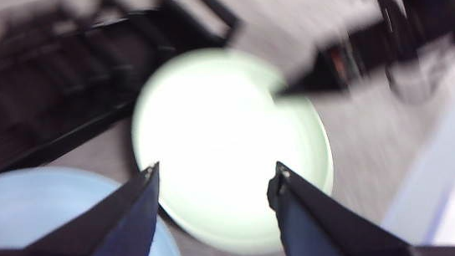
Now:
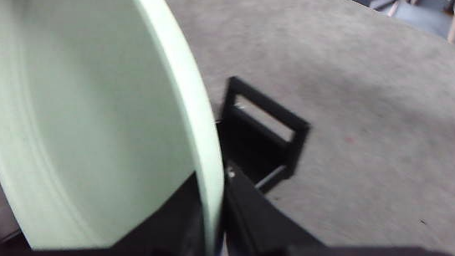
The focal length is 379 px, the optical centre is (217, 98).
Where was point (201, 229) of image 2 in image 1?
on the gripper
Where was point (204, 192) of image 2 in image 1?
moved
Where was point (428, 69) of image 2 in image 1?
[357, 1]
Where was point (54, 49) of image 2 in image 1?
out of view
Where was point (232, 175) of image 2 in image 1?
on the gripper
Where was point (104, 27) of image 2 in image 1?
out of view
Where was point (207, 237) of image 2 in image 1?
on the gripper
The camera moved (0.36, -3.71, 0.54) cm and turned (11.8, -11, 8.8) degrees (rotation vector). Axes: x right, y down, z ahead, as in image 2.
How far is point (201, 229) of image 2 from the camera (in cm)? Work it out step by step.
Match in image 1: it moves with the camera, so can't triangulate
Estimated depth ≈ 9.8 cm
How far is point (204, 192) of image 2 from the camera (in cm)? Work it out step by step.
Match in image 1: it moved, so can't triangulate
Estimated depth ≈ 10.1 cm
